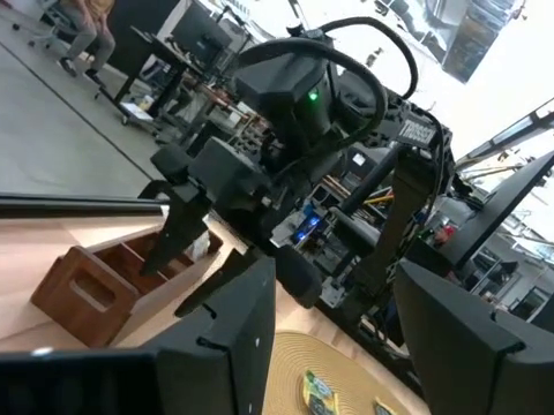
1. Tell me how far it is between point (196, 193) and point (432, 395). Give it in millimetres. Just the number.
252
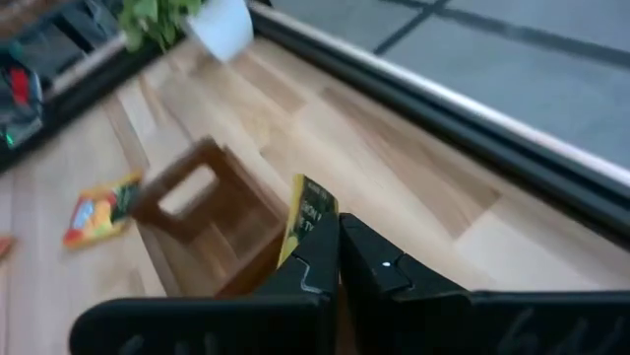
2. Tell me how far it is between point (198, 260) and point (115, 319). Give it in millimetres. Just the number.
201
